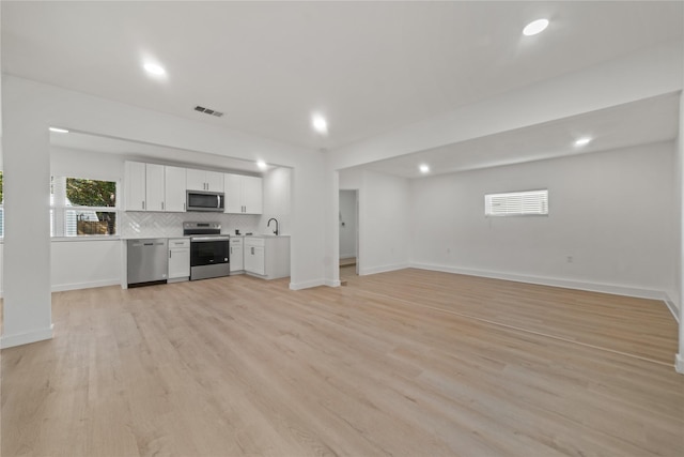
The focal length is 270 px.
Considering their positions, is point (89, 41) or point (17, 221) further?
point (17, 221)

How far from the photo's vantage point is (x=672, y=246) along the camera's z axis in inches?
167

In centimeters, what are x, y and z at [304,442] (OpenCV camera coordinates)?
(-20, 114, 147)

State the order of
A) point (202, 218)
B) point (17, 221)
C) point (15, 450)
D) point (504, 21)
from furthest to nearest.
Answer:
point (202, 218) → point (17, 221) → point (504, 21) → point (15, 450)

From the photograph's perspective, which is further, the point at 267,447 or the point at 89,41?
the point at 89,41

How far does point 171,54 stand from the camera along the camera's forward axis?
91.8 inches

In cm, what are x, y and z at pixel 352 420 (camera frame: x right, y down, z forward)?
(6, 114, 164)

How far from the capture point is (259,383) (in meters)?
2.02

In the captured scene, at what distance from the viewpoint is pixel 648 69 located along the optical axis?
2.28 m

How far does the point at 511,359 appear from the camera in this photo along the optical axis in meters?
2.39

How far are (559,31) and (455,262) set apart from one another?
17.9ft

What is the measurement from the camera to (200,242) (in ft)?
19.5

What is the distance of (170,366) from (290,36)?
2830 millimetres

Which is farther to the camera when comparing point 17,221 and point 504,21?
point 17,221

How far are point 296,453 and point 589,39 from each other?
11.5 ft

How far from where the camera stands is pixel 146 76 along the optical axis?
268 cm

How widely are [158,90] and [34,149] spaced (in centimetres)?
134

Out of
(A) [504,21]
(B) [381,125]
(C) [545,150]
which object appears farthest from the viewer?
(C) [545,150]

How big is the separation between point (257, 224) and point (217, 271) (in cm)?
173

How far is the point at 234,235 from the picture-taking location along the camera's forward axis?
6.65 meters

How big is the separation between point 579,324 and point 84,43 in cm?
559

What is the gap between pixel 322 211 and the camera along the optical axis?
18.0 ft

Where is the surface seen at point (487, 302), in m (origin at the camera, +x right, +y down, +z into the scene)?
(2.20, 1.11, 4.15)
